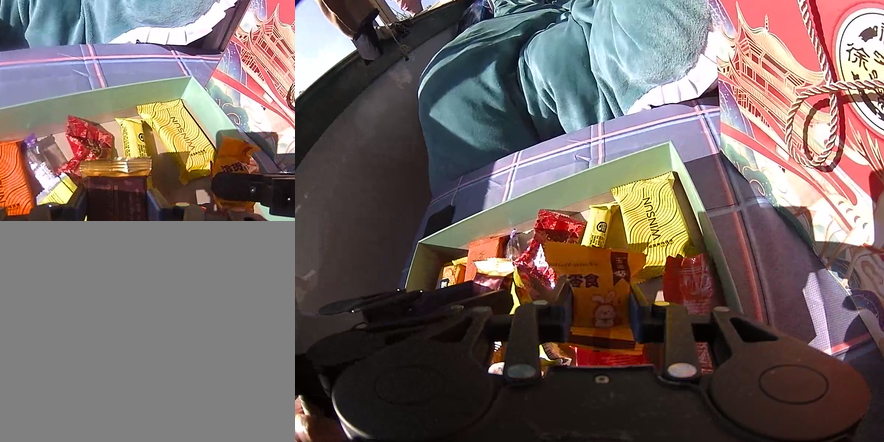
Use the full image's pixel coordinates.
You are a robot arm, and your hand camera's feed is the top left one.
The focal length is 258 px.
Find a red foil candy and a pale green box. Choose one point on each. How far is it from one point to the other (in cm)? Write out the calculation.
Red foil candy: pixel (87, 141), depth: about 26.6 cm
Pale green box: pixel (30, 120), depth: about 26.4 cm
Difference across the image: about 6.6 cm
Depth difference = 26.6 - 26.4 = 0.2 cm
Straight-line distance = sqrt(difference across the image^2 + depth difference^2) = sqrt(6.6^2 + 0.2^2) = 6.6 cm
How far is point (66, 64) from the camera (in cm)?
38.1
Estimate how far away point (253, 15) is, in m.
0.279
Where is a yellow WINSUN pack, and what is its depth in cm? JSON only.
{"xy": [181, 134], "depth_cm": 30.0}
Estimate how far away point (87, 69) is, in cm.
38.4
